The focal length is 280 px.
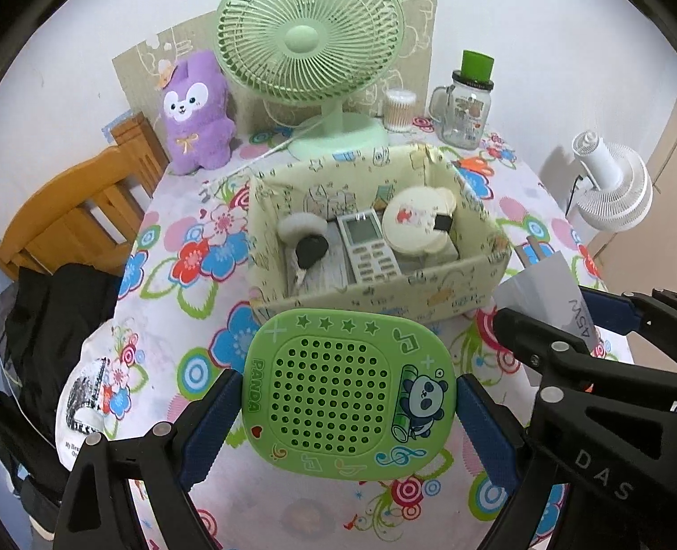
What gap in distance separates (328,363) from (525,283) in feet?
0.31

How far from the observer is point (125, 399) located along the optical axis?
0.22 meters

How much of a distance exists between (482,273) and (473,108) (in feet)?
1.13

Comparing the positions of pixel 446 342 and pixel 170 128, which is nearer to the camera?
pixel 446 342

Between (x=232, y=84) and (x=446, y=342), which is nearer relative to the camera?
(x=446, y=342)

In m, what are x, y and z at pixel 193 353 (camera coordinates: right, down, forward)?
(-0.154, 0.081, 0.252)

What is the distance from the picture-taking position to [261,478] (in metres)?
0.19

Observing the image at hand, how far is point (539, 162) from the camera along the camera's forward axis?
610 millimetres

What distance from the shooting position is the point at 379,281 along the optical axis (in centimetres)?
17.0

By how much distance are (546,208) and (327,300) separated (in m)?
0.41

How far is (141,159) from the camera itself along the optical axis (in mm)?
416

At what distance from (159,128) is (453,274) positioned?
0.59 metres

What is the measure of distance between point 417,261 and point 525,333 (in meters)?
0.17

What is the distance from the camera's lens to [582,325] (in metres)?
0.09

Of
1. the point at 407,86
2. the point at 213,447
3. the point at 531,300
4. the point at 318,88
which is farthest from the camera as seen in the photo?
the point at 407,86

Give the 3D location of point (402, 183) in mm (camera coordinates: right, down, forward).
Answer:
(69, -102, 285)

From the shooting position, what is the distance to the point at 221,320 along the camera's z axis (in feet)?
0.89

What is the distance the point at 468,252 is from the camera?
0.23 metres

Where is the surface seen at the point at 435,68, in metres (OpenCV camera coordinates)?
(0.187, -0.420, 0.409)

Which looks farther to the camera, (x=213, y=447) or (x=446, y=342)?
(x=446, y=342)

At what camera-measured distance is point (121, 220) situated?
53.2cm

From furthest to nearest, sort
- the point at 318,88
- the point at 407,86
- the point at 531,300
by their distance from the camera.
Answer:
the point at 407,86 → the point at 318,88 → the point at 531,300

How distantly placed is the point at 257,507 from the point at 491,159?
0.60m
